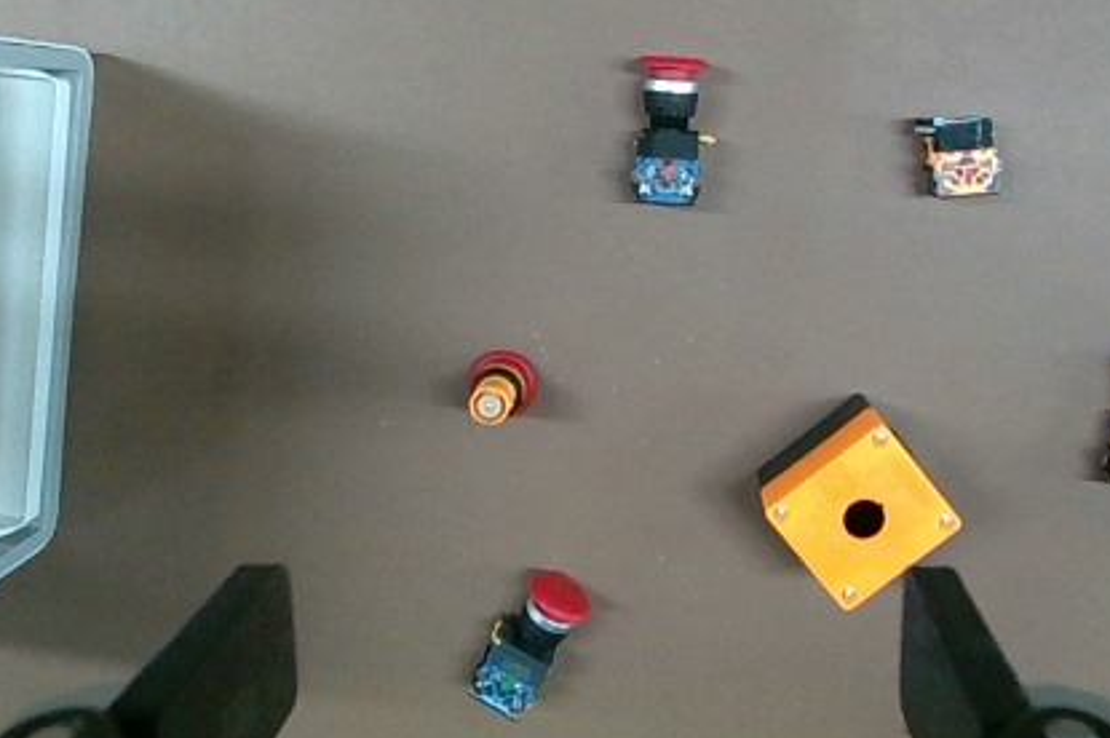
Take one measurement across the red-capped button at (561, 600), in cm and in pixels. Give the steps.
Physical size ≈ 3.6 cm
Edge pixels: (533, 583), (588, 616)
Size in the image = √((588 − 533)² + (616 − 583)²) = 64 px
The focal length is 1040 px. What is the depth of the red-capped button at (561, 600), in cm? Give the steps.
Depth = focal length × physical size ÷ size in the image = 1040 × 3.6 ÷ 64 = 58.5 cm
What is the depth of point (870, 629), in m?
0.610
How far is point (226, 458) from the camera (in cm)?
59.2
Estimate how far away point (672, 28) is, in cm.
56.4
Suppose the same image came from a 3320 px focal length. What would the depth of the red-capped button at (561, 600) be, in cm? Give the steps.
Depth = focal length × physical size ÷ size in the image = 3320 × 3.6 ÷ 64 = 186.8 cm
